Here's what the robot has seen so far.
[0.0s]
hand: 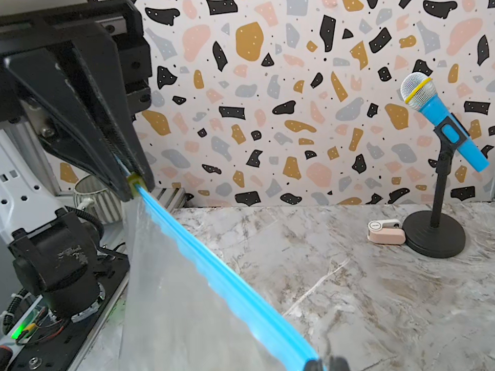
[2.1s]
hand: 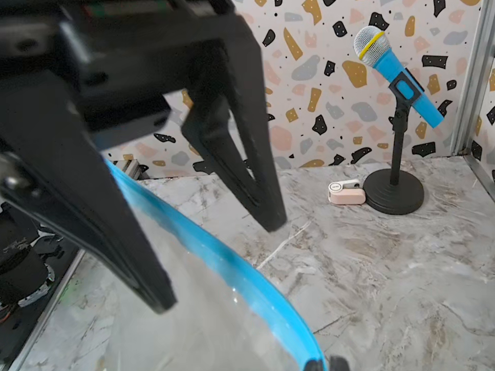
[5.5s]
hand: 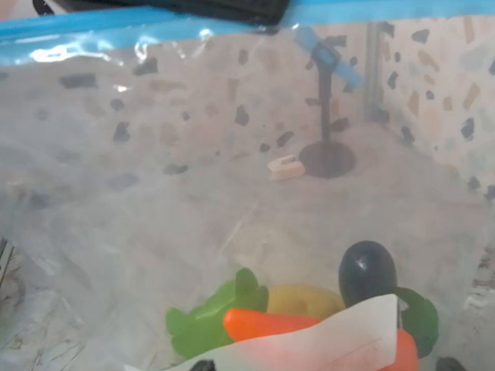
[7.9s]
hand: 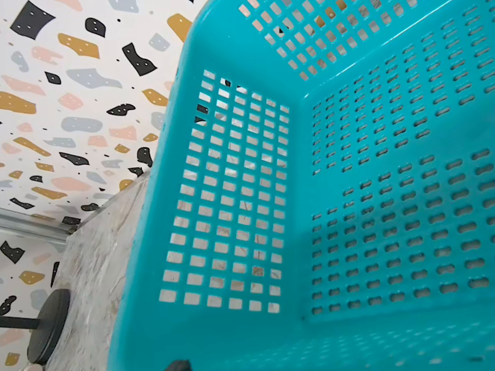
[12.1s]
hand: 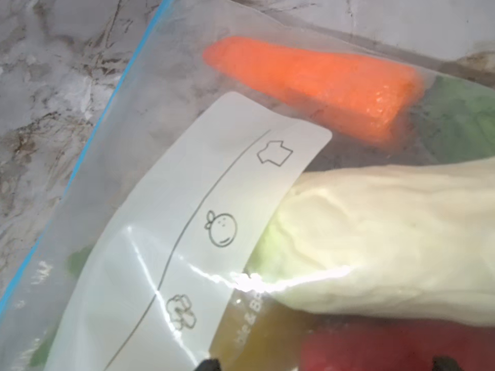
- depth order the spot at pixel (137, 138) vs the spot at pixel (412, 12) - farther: the spot at pixel (137, 138)
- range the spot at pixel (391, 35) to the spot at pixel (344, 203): 135 millimetres
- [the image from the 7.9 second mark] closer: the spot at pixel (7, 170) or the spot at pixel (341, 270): the spot at pixel (341, 270)
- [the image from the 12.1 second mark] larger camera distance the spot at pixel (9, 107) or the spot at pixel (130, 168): the spot at pixel (9, 107)
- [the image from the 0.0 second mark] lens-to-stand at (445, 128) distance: 475 millimetres
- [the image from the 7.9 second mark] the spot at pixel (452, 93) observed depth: 194 millimetres
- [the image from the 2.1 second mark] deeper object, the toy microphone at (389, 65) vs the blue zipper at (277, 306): the toy microphone
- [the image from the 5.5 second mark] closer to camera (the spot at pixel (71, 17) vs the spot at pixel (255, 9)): the spot at pixel (255, 9)
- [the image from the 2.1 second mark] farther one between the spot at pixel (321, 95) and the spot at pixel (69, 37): the spot at pixel (321, 95)
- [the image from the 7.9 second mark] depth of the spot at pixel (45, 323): 671 millimetres
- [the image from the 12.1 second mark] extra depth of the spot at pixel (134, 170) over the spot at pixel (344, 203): 149 millimetres
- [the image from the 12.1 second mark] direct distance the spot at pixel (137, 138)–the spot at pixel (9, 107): 130 millimetres
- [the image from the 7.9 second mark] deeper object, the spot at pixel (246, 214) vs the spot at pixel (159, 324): the spot at pixel (246, 214)
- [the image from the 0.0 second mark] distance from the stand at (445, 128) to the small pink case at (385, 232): 199 millimetres
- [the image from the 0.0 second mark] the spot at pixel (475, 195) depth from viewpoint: 696 millimetres
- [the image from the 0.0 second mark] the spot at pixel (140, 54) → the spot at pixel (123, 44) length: 11 millimetres
